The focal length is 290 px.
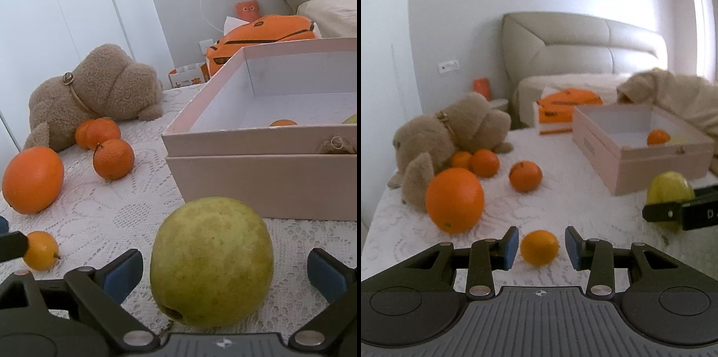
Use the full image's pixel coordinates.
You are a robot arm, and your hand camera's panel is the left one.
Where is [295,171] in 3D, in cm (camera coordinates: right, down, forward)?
(6.3, -0.4, 14.8)

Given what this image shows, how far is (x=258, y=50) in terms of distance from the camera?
0.29 meters

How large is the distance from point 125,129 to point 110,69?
8.6cm

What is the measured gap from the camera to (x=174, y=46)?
5.423 feet

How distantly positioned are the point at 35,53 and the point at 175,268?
2.866ft

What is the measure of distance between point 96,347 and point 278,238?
0.14m

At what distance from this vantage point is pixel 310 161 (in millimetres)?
139

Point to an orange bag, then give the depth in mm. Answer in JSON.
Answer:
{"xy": [260, 35], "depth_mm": 328}

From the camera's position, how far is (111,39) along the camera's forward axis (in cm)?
111.8

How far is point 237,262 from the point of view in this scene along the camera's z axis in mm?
101

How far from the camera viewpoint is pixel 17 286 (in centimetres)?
7.8

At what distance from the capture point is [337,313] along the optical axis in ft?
0.19

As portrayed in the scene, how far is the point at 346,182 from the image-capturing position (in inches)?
5.39

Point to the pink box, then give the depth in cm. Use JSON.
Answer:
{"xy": [326, 179], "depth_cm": 14.2}

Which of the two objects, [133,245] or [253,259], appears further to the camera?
[133,245]

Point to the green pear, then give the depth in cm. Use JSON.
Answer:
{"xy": [212, 261], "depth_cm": 10.1}

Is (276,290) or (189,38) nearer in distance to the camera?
(276,290)

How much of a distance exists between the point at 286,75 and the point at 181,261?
270 millimetres

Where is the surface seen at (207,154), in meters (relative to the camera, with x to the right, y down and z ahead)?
(0.017, -0.014, 0.170)

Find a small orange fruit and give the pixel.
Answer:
(283, 122)

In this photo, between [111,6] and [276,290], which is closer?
[276,290]
